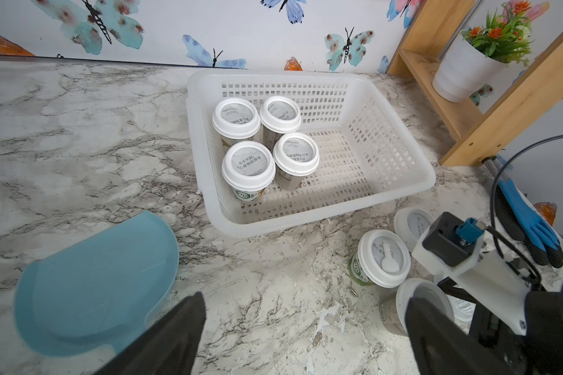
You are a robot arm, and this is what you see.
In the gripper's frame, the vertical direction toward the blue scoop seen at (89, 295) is down.
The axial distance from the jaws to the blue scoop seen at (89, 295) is 4.1 inches.
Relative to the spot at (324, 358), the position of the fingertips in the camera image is higher.
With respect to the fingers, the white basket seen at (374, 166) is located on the right.
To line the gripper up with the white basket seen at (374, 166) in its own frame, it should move 5.5 inches right and 3.2 inches down.
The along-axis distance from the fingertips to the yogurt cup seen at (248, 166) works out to 8.1 inches.
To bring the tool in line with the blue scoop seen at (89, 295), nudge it left.
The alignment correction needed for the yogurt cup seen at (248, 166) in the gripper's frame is 2.9 inches left and 1.0 inches down.
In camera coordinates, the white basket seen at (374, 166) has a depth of 17.1 inches.
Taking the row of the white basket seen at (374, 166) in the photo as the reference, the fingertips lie below it.
